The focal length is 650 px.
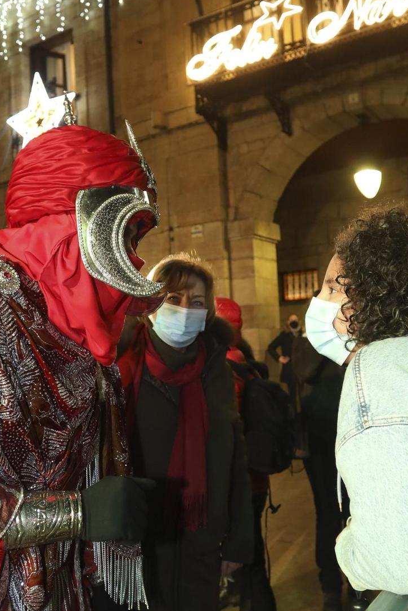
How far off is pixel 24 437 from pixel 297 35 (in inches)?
378

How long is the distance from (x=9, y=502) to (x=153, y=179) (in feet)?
3.41

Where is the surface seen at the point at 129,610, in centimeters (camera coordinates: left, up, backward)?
(25, -101, -211)

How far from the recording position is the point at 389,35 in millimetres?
8999

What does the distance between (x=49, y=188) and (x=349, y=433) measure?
0.98 m

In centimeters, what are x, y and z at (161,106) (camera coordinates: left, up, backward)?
(76, 348, -1145)

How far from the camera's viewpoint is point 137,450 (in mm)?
2478

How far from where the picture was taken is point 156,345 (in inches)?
102

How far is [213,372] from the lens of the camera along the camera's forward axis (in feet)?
8.94

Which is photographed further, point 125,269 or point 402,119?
point 402,119

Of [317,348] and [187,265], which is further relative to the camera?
[187,265]

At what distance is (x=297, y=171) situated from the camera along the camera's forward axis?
40.9ft

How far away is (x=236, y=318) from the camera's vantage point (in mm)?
4212

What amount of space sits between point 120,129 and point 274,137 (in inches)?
121

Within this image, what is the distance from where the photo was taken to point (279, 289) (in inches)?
496

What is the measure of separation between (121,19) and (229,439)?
11222 millimetres

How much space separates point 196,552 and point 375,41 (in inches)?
332

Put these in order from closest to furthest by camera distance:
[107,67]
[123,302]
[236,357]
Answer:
[123,302], [236,357], [107,67]

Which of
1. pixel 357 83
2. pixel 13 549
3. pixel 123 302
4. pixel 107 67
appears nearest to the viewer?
pixel 13 549

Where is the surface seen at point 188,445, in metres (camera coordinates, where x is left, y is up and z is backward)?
(0.06, -0.55, -2.56)

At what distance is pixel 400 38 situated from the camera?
903 centimetres

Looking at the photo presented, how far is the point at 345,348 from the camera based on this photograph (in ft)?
6.58

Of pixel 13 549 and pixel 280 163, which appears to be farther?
pixel 280 163
